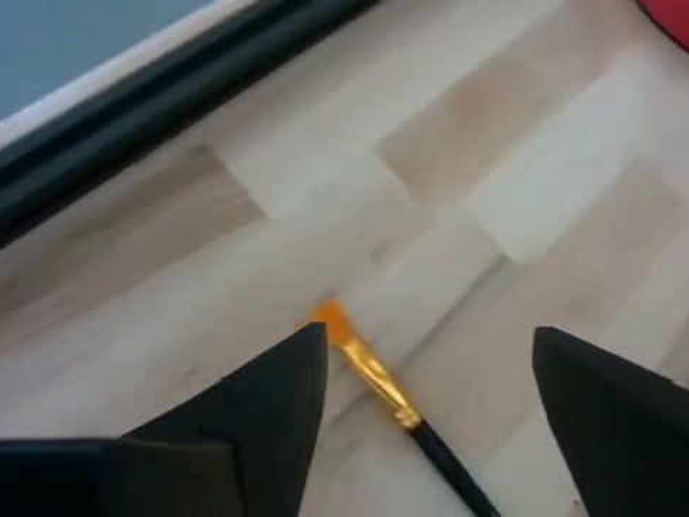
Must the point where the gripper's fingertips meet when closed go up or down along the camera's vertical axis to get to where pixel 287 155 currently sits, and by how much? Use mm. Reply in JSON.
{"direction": "up", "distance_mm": 63}

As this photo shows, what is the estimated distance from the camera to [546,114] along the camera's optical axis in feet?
0.73

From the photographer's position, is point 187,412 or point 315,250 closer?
point 187,412

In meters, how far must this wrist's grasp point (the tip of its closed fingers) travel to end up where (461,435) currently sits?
0.10

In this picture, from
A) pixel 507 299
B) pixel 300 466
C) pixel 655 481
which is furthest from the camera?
pixel 507 299

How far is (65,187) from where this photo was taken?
0.18 m

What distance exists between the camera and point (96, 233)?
183mm

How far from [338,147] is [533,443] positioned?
0.494ft

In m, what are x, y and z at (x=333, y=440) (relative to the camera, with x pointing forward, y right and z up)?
(0.177, -0.004, -0.069)

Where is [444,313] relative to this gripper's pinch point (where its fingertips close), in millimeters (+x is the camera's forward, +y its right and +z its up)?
(86, 21, -3)

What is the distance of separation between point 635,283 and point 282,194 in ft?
0.55

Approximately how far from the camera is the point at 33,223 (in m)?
0.18

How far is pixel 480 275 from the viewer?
0.20m

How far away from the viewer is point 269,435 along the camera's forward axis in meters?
0.07

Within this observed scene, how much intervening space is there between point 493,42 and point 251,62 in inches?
4.73

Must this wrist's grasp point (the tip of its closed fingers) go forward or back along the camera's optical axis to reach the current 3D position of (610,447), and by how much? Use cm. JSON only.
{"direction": "back", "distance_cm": 3.6}

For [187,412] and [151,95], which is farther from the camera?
[151,95]

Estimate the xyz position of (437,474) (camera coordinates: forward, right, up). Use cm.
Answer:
(17.9, 3.7, -8.5)

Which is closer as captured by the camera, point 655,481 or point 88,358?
point 655,481

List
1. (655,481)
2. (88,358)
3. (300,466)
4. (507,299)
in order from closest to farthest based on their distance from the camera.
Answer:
(655,481) → (300,466) → (88,358) → (507,299)

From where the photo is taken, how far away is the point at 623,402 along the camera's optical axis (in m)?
0.07

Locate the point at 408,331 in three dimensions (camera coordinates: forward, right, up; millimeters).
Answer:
(190, 27, -30)

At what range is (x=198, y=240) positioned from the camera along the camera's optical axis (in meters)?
0.19

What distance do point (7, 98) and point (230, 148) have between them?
3.14 inches

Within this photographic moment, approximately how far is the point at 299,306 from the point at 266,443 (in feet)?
0.39

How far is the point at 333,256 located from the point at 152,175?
7.8 cm

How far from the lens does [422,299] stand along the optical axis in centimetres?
19.4
